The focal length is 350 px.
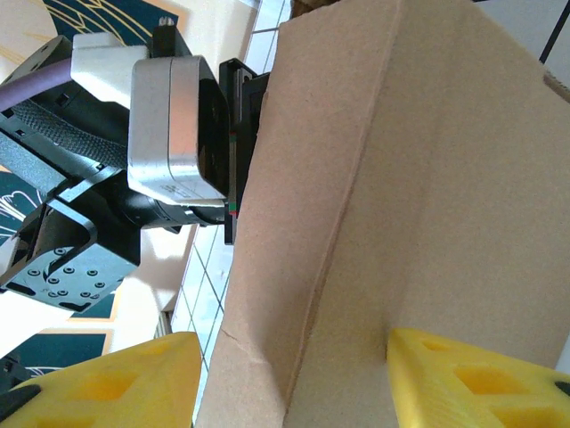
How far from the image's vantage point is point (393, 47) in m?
0.079

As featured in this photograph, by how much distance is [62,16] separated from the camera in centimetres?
56.5

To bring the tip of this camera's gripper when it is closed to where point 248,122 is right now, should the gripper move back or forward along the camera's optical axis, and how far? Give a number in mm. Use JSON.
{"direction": "forward", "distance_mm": 73}

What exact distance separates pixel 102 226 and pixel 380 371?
188mm

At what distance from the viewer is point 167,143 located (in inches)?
4.38

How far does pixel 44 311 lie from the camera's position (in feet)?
0.815

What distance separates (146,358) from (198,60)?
0.089 meters

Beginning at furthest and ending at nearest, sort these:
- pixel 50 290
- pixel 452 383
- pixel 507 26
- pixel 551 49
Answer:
pixel 50 290
pixel 507 26
pixel 551 49
pixel 452 383

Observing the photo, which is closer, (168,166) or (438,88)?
(438,88)

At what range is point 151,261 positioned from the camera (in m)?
0.792

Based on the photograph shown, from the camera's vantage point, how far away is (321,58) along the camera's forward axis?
0.095 m

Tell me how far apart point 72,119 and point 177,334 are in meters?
0.135

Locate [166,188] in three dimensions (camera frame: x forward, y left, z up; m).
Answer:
(0.121, 0.041, 0.010)

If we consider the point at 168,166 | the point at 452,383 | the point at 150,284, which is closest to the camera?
the point at 452,383

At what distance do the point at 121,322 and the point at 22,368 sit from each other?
0.446 metres

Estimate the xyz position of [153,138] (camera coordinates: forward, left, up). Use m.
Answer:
(0.111, 0.042, 0.025)

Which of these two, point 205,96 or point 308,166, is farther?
point 205,96

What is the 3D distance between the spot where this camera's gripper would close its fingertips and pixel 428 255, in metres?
0.045

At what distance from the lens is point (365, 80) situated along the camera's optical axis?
0.271ft

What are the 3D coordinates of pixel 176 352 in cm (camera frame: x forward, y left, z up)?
(7.7, 2.4, -3.0)

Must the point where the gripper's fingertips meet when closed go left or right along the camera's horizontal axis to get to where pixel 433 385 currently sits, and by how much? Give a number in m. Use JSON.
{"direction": "right", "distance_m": 0.026}

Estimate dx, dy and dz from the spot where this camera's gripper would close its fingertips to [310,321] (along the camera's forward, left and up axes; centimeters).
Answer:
(-1.2, -0.4, 1.1)

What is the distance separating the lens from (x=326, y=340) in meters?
0.083

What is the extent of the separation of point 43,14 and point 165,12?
18.8 cm

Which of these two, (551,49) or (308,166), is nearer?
(308,166)

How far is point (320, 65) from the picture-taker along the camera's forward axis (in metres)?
0.096
